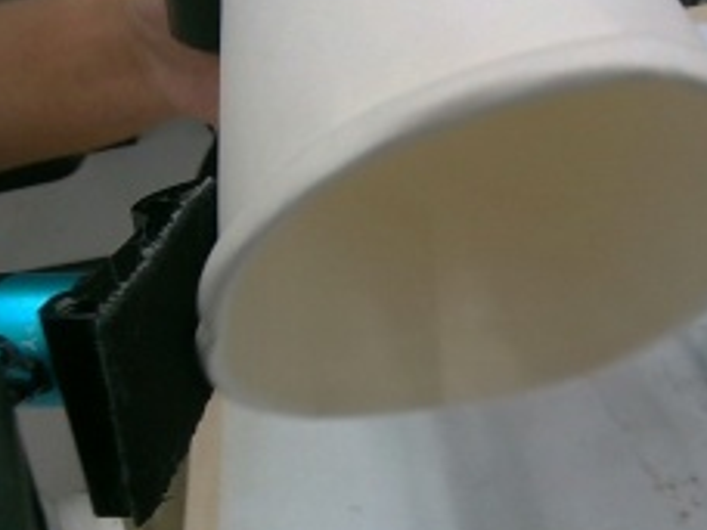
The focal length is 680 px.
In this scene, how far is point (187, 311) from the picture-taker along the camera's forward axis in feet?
0.30

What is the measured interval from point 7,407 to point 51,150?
27.2 centimetres

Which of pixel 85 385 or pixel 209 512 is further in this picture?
pixel 209 512

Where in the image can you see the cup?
[500, 255]

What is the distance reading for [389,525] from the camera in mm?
216

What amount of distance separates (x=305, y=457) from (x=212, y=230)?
0.16m

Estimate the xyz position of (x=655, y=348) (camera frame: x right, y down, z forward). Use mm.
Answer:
(117, 33, 250)

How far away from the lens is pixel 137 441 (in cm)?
8.0

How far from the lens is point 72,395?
0.251 ft

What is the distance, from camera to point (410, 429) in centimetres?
24.4

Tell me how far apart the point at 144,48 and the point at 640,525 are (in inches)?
9.34

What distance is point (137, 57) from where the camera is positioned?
0.26 m

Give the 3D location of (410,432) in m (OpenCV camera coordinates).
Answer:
(0.021, 0.060, 0.242)

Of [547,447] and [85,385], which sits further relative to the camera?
[547,447]

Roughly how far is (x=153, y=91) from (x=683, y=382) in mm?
228

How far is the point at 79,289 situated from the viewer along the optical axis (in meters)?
0.08

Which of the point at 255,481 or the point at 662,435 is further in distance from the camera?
the point at 255,481

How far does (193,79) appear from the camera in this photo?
0.24 metres
